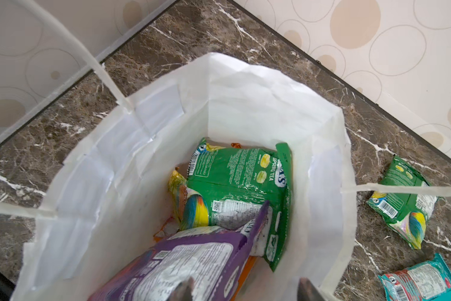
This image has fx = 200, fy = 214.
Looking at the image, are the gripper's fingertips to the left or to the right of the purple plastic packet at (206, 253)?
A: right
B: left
A
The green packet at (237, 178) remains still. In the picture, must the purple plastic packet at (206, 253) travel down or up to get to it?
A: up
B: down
A
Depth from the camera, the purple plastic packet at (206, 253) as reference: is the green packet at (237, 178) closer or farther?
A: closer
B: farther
B
